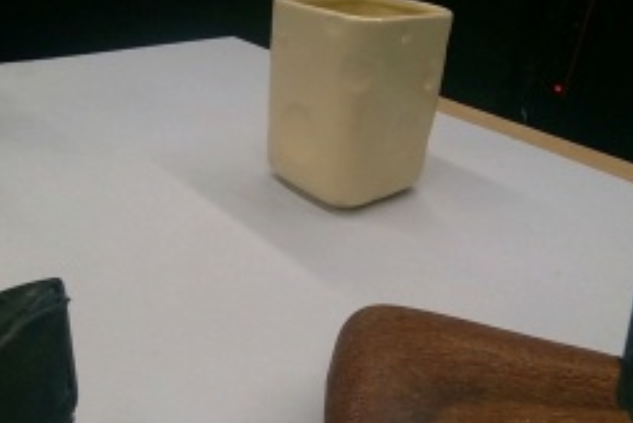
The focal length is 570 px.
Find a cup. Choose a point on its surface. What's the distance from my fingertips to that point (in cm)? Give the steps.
Where the fingertips would meet: pixel (342, 292), depth ≈ 11.2 cm
Cup: pixel (356, 40), depth ≈ 27.9 cm
Ahead = object depth - fingertip depth = 27.9 - 11.2 = 16.7 cm
Right of the fingertips ≈ 2.1 cm
Down from the fingertips ≈ -11.5 cm
Straight-line distance = sqrt(ahead^2 + right^2 + down^2) = sqrt(16.7^2 + 2.1^2 + (-11.5)^2) = 20.4 cm
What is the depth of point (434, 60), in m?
0.313
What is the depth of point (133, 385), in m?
0.212
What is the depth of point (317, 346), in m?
0.237
